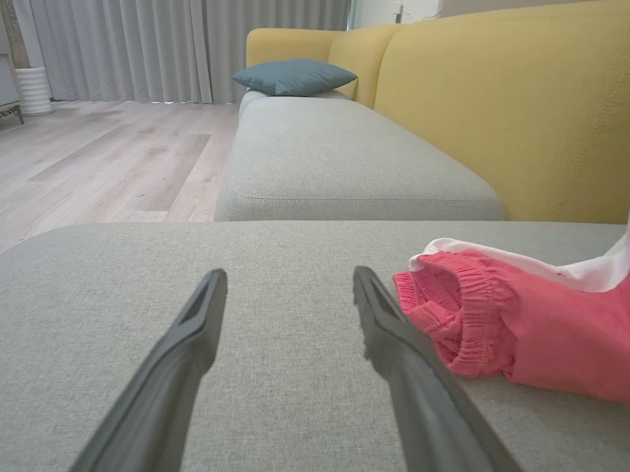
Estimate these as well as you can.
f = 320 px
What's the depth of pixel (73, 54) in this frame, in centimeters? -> 299 cm
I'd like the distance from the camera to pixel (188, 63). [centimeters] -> 320 cm
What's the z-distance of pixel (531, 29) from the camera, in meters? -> 0.67 m
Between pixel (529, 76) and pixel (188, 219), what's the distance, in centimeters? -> 104 cm
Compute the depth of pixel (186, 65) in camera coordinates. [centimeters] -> 320 cm
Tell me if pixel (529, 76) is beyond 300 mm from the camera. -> yes
